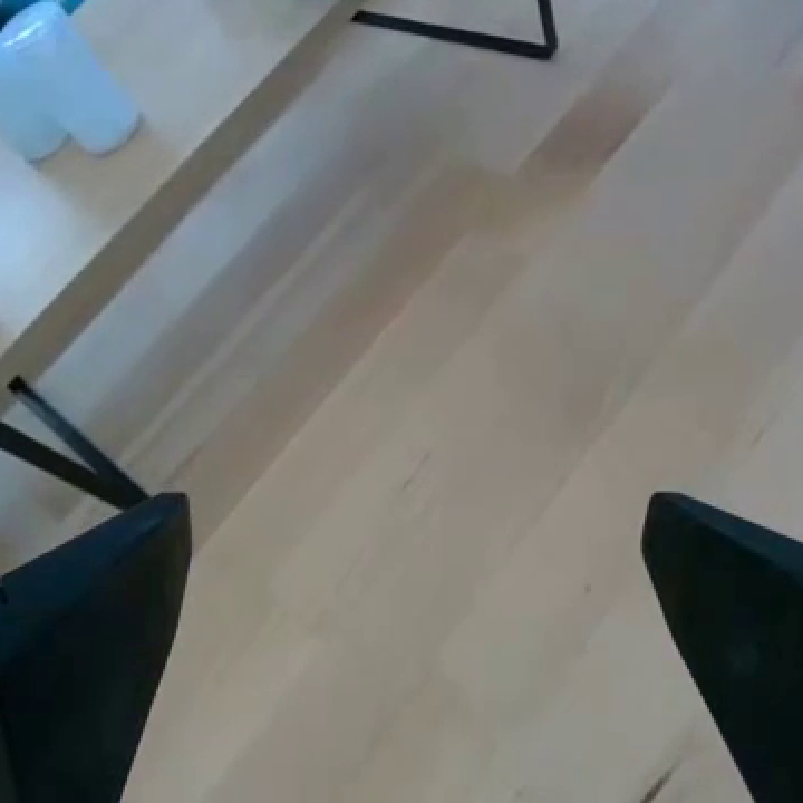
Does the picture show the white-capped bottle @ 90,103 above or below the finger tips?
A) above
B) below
A
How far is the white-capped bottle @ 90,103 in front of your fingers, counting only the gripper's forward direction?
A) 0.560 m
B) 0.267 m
B
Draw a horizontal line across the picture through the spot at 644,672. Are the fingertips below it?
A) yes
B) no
B
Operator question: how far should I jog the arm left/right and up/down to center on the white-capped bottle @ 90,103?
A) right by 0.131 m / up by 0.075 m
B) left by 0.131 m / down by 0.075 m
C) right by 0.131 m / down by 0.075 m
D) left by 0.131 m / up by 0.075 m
D
